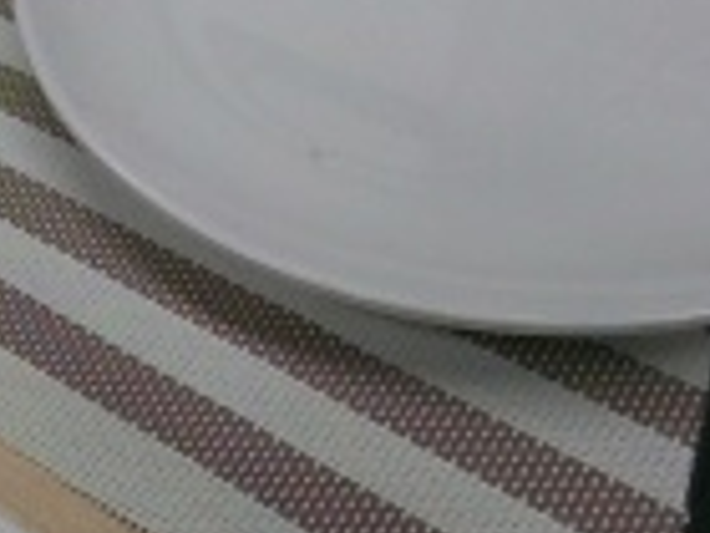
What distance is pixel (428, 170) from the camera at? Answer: 21.6 cm
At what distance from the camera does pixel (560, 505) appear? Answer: 18.4 cm
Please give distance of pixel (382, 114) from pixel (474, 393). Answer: 6.1 cm
